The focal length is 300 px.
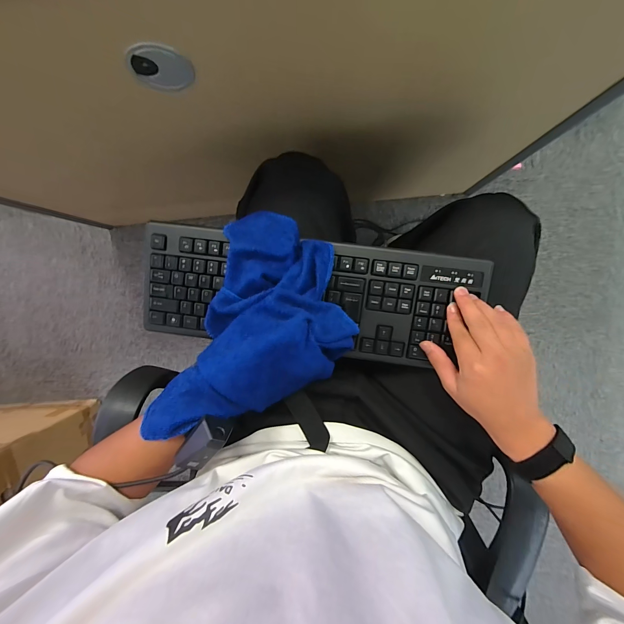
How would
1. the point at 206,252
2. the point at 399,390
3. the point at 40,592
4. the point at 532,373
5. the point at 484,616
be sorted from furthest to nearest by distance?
the point at 399,390
the point at 206,252
the point at 532,373
the point at 484,616
the point at 40,592

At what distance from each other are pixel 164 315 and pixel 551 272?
1.052m

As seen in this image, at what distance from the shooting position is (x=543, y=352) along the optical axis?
927mm

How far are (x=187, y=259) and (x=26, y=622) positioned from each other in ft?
1.105

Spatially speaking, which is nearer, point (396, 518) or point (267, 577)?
point (267, 577)

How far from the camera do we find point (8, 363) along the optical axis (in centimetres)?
106.7

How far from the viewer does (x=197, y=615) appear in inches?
6.91

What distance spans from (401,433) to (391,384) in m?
0.069

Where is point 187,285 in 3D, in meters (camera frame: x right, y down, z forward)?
(-0.166, -0.035, 0.394)

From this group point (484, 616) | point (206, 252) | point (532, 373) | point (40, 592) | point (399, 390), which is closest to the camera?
point (40, 592)

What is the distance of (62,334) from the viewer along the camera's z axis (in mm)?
1020

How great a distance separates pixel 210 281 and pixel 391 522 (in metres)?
0.332

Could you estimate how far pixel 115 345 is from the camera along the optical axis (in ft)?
3.353

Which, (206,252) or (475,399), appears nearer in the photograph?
(475,399)

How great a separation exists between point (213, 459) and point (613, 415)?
48.30 inches

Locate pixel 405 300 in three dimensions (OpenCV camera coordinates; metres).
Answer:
(0.118, -0.014, 0.378)

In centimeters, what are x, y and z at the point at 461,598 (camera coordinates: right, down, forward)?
(11.9, 22.8, 23.1)

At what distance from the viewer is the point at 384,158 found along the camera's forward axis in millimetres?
932

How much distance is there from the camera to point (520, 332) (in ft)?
1.106

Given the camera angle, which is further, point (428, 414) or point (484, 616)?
point (428, 414)

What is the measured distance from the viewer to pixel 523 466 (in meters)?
0.392

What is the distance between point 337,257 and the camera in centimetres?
37.7

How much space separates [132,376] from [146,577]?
303 millimetres
